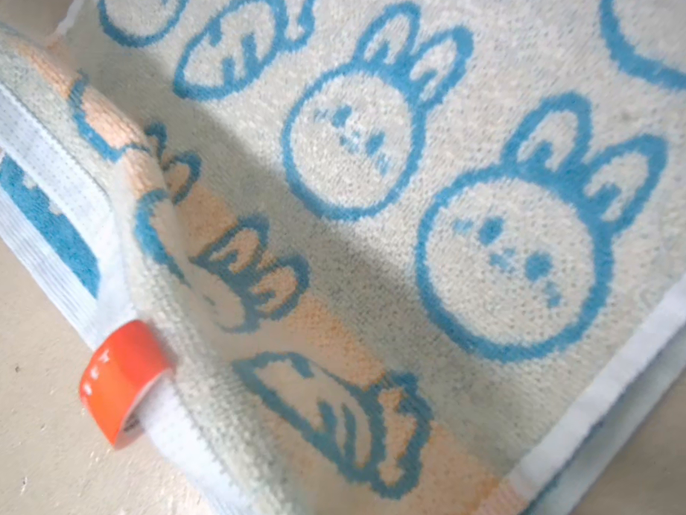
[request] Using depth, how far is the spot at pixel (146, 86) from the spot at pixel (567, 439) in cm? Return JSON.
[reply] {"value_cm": 18.7}
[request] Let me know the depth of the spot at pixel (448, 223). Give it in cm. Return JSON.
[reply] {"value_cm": 14.2}
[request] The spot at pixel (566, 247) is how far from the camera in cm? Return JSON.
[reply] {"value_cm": 12.9}
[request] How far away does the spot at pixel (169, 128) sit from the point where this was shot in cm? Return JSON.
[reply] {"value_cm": 19.2}
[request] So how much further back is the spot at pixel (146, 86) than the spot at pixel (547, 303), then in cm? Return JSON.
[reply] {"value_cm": 7.3}
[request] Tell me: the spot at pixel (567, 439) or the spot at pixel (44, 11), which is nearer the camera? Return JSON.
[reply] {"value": "spot at pixel (567, 439)"}
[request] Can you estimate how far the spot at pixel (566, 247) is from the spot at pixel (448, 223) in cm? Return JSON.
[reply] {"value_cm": 3.0}
